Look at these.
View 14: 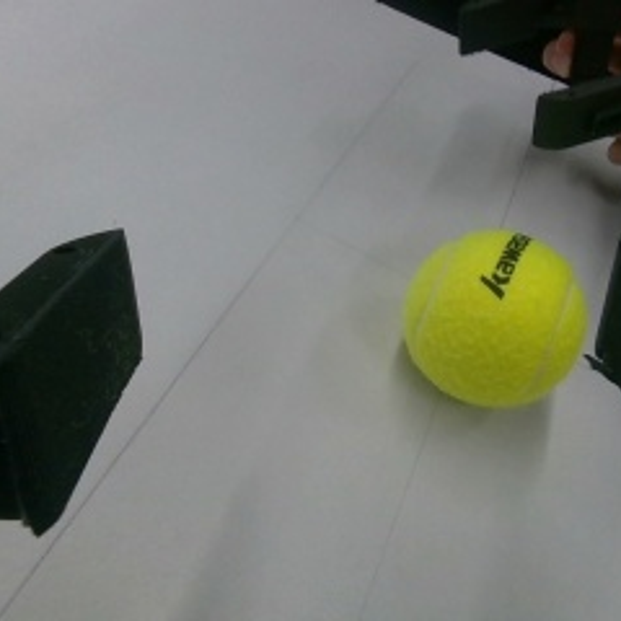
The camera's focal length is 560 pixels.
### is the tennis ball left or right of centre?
right

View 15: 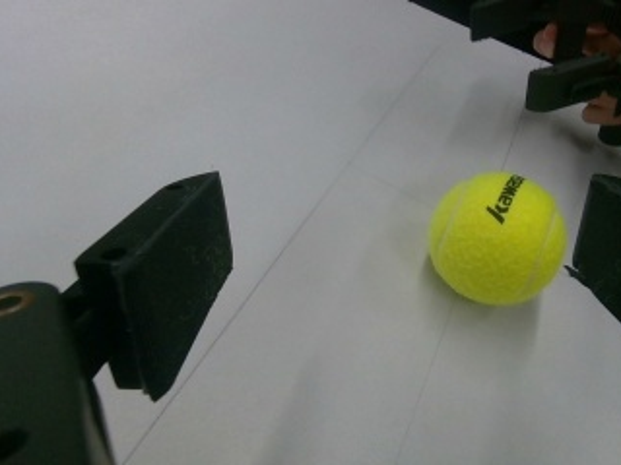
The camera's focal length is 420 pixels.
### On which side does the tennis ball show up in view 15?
right

